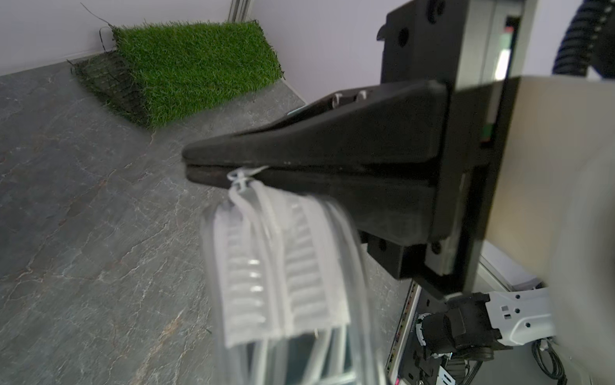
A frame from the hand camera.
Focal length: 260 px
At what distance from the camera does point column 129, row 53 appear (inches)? Approximately 17.3 in.
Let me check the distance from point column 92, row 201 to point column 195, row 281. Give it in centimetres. Looks like 17.0 cm.
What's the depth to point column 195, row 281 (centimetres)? The camera is 35.9 cm from point column 195, row 281.
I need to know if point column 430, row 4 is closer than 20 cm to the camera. Yes
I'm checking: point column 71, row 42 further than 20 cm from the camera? Yes
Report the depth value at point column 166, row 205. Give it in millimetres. Around 391 mm.
